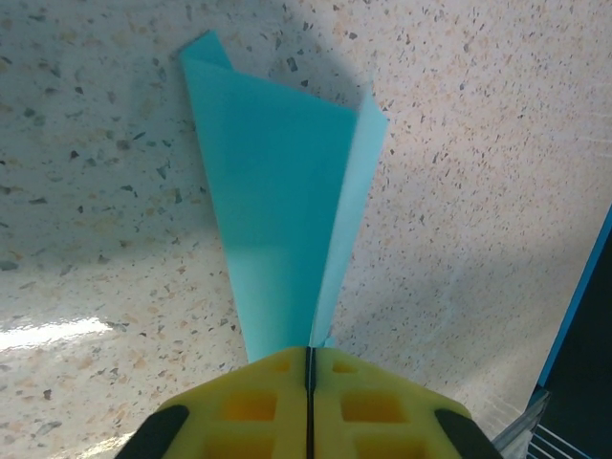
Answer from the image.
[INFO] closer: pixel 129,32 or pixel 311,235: Pixel 129,32.
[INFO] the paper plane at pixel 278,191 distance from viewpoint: 5.1 inches.
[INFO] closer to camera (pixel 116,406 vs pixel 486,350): Pixel 116,406.
